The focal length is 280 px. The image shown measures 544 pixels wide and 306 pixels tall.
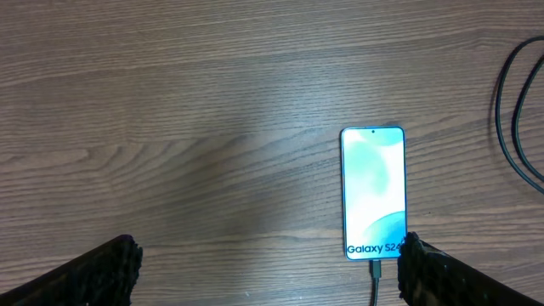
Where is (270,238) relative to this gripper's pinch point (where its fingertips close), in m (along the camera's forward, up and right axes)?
(0.237, -0.068, -0.002)

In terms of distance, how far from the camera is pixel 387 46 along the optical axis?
0.332 meters

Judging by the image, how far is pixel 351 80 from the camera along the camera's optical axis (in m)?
0.331

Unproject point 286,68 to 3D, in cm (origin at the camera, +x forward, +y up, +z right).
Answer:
(32.9, 10.1, 1.6)

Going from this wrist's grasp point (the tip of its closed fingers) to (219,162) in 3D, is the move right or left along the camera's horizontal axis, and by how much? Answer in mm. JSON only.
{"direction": "left", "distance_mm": 62}

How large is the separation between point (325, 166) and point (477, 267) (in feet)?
0.756

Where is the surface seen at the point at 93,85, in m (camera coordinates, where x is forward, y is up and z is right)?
(0.322, 0.080, -0.210)

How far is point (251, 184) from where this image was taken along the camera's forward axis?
33.0 cm

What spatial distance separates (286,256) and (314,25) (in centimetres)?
28.0

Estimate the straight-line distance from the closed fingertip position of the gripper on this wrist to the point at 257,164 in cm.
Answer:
23.6

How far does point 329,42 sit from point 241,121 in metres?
0.141

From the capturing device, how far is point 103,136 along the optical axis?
323 millimetres

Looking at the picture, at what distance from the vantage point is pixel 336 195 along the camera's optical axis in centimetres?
33.4

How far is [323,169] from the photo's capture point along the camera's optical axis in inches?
13.09

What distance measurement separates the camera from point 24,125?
1.051 ft

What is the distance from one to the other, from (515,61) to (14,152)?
0.613 metres

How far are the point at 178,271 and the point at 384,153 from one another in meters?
0.283

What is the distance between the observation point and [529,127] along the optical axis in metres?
0.340

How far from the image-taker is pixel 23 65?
1.047 ft

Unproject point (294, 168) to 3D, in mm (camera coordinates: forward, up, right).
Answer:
(331, -18, 26)

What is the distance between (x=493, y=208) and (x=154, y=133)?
16.76 inches

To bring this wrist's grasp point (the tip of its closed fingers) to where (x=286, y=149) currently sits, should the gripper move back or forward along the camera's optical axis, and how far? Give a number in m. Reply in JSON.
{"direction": "forward", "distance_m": 0.235}
